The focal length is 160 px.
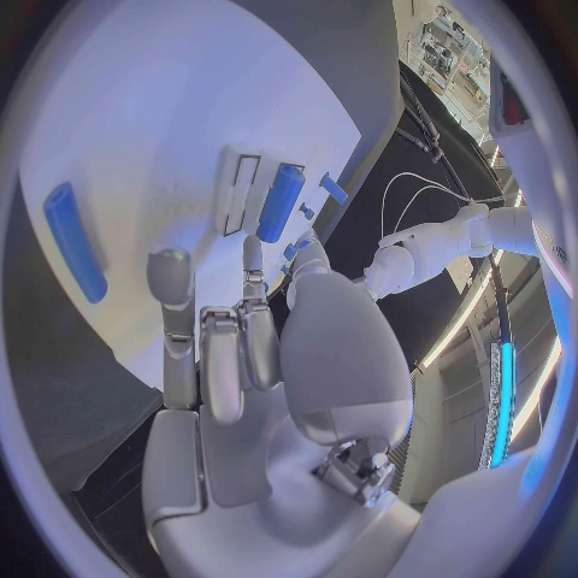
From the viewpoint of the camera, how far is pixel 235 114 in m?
0.070

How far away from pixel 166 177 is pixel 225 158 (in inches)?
1.50

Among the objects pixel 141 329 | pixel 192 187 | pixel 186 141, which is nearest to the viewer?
pixel 186 141

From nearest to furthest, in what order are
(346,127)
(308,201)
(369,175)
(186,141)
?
(186,141), (346,127), (308,201), (369,175)

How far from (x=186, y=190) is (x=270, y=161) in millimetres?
59

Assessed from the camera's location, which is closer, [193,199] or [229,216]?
[193,199]

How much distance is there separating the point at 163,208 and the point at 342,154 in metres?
0.260

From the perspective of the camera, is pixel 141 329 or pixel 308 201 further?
pixel 308 201

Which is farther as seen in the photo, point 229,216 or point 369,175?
point 369,175

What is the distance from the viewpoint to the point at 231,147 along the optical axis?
8.3 centimetres

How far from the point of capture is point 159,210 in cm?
7.2

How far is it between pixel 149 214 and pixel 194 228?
0.119 ft

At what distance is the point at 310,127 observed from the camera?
0.123 m

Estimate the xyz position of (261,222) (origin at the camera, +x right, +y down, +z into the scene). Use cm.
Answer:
(-1.9, -4.7, 14.0)

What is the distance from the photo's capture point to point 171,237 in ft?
0.298

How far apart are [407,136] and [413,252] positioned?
0.489 meters

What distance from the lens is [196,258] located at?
0.412ft

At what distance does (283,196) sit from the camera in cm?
12.3

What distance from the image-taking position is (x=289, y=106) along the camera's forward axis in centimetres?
9.2

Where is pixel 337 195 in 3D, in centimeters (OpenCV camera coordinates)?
(7.7, -10.4, 20.6)

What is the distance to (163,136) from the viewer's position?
1.96 inches

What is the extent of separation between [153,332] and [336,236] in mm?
785

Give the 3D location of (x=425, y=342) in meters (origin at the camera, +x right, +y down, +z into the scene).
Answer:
(0.992, 0.304, 0.846)
